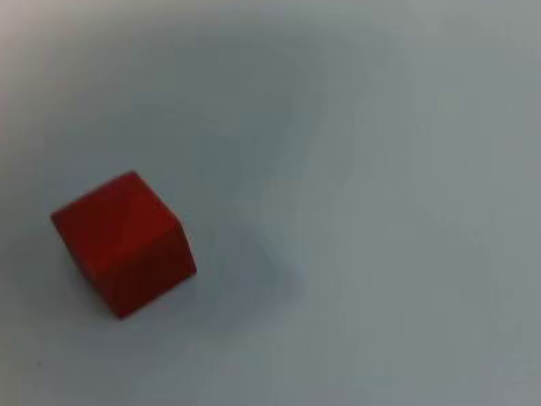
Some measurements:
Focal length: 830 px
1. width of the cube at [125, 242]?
about 5.5 centimeters
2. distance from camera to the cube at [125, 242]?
about 41.6 centimeters
